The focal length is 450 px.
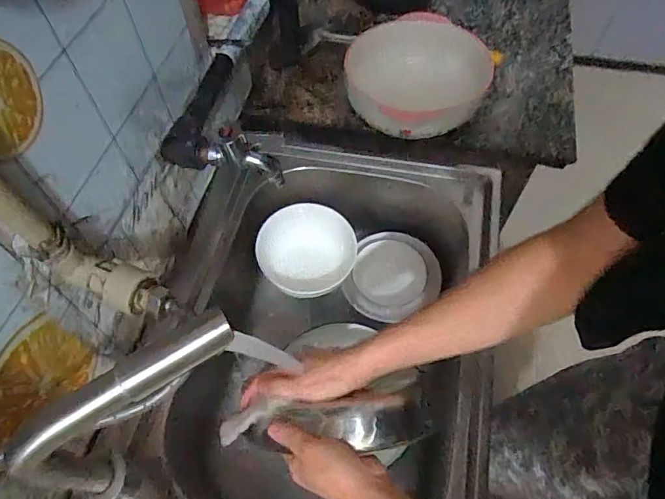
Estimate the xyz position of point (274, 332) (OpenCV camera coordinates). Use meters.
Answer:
(-0.091, 0.129, 0.700)

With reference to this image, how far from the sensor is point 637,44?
65.62 inches

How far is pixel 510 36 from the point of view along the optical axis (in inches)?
31.21

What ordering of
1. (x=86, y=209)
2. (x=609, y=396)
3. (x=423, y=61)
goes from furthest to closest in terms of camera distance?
(x=423, y=61), (x=609, y=396), (x=86, y=209)

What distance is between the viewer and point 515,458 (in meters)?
0.673

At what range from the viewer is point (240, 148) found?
0.465 m

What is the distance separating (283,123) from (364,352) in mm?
399

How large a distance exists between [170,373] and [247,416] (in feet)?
0.672

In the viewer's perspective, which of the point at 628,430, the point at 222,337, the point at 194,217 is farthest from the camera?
the point at 194,217

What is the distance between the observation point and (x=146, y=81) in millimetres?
449

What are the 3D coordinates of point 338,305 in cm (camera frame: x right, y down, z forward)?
(0.8, 8.9, 72.6)

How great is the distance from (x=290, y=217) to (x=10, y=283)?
0.370 m

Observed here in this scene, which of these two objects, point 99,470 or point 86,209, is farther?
point 86,209

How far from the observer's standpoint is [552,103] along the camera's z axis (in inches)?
27.56

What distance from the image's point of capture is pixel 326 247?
65.3 cm

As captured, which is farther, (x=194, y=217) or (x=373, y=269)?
(x=373, y=269)

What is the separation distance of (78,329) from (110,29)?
0.271 meters

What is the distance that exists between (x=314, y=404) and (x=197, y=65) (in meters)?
0.406

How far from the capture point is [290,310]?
72.5 cm

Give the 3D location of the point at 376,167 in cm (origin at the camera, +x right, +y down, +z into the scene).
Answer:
(6.2, -11.9, 66.6)

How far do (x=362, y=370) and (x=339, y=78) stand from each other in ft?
1.625

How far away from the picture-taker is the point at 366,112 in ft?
2.008

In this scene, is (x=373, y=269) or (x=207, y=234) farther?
(x=373, y=269)
